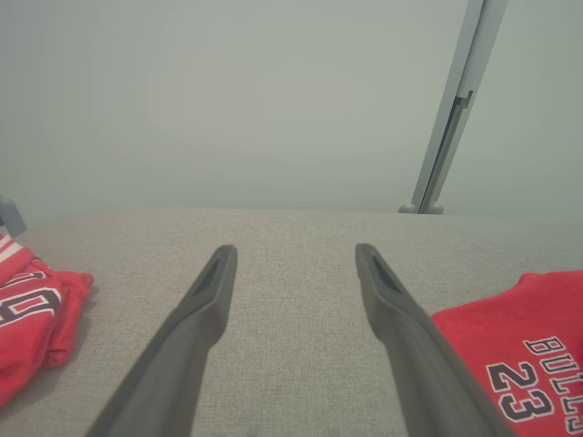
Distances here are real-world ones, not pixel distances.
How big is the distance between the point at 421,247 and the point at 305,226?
14.2cm

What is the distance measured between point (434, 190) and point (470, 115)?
18.3 centimetres

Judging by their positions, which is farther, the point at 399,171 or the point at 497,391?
the point at 399,171

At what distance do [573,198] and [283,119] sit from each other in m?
0.763

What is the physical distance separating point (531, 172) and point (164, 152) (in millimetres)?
842

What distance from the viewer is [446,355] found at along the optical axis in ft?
0.204

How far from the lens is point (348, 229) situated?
37.7 centimetres

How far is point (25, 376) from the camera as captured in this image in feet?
0.560

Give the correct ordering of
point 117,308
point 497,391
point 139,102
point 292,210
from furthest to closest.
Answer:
point 139,102 → point 292,210 → point 117,308 → point 497,391

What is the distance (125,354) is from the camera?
210mm

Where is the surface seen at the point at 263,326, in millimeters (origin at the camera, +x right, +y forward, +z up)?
(-22, 234, -86)

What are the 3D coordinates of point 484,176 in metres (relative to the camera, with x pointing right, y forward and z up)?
(0.464, 0.701, 0.101)

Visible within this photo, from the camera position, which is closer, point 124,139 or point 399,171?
point 124,139

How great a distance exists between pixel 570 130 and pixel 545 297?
670 mm

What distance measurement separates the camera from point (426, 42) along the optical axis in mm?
557

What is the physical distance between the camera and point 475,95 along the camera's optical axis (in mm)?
610

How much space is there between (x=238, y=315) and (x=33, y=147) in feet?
2.123

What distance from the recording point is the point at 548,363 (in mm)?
184

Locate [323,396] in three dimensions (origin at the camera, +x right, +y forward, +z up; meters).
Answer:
(0.021, 0.188, -0.117)

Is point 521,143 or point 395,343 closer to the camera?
point 395,343

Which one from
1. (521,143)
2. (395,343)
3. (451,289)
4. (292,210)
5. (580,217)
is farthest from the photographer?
(580,217)

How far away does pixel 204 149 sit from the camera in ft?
2.097

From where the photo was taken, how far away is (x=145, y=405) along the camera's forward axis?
5.3cm
